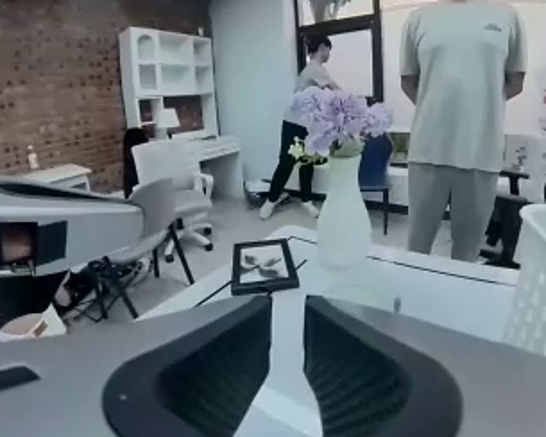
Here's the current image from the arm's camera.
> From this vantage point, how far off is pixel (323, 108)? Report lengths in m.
0.37
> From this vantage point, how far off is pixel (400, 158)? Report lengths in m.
2.50
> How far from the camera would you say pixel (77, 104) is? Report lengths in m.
2.04
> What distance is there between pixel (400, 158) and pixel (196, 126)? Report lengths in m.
2.35
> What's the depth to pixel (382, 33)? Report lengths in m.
2.08
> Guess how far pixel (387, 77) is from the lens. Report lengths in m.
2.24
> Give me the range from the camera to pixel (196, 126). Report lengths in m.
3.07
